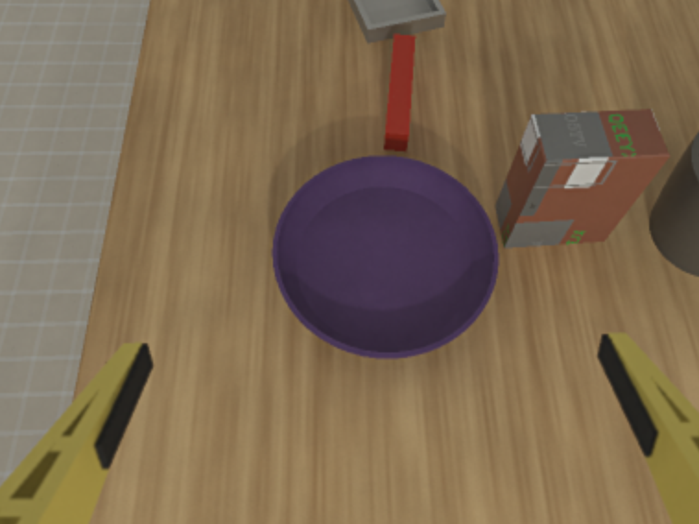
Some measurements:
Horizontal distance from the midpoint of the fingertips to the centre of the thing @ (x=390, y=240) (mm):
108
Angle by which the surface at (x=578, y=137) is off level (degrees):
0
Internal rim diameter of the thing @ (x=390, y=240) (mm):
113
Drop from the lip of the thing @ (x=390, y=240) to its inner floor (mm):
15
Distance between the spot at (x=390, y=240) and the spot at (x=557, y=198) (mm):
93
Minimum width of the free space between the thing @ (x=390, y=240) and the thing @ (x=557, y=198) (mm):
9
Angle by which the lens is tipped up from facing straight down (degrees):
26
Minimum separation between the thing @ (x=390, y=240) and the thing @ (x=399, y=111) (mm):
19
